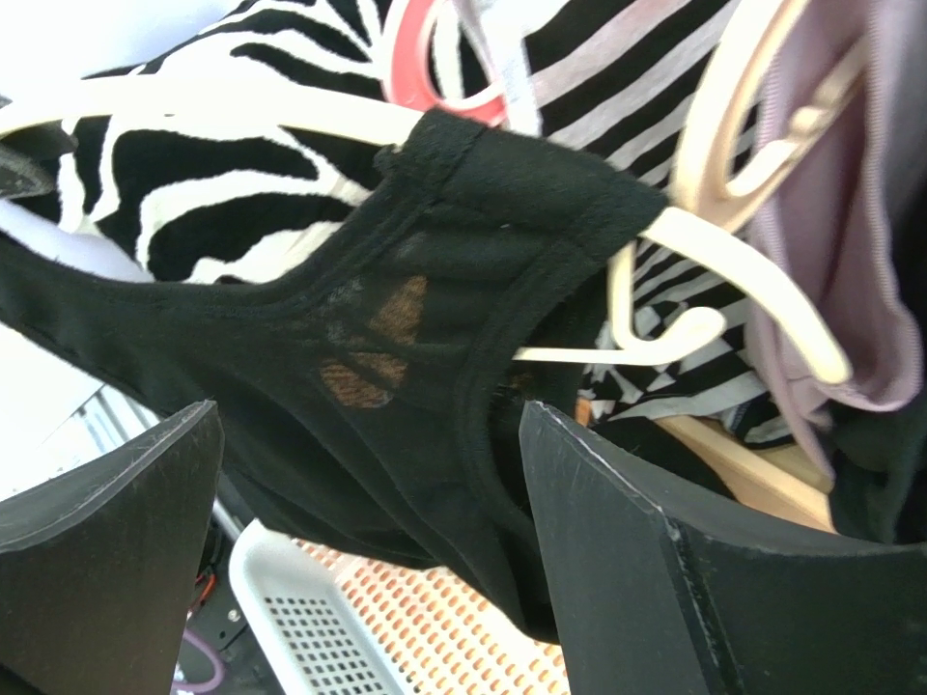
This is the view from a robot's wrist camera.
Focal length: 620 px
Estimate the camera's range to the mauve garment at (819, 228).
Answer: 9.2 inches
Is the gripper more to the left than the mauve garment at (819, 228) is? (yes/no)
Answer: yes
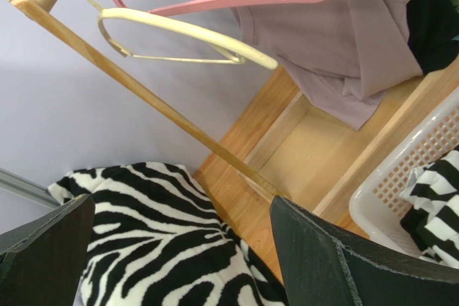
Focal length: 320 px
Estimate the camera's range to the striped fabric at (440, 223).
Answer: 14.3 inches
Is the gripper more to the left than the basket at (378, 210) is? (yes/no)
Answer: yes
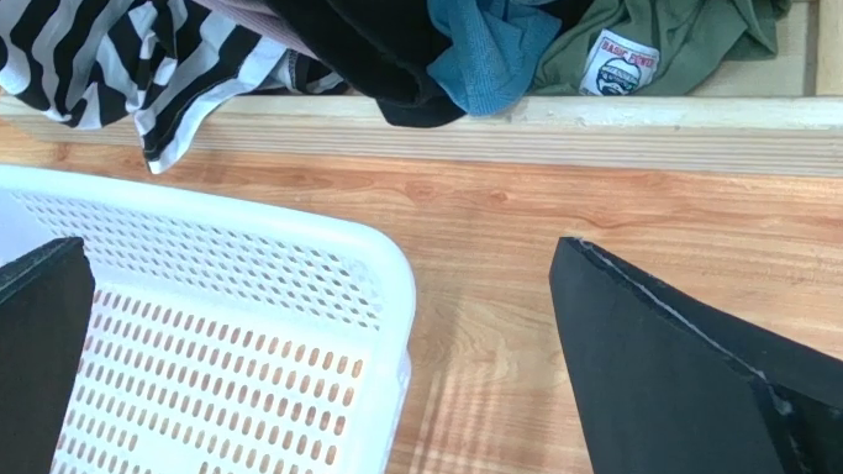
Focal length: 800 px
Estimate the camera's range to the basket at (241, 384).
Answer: 18.6 inches
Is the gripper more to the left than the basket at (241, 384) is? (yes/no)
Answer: no
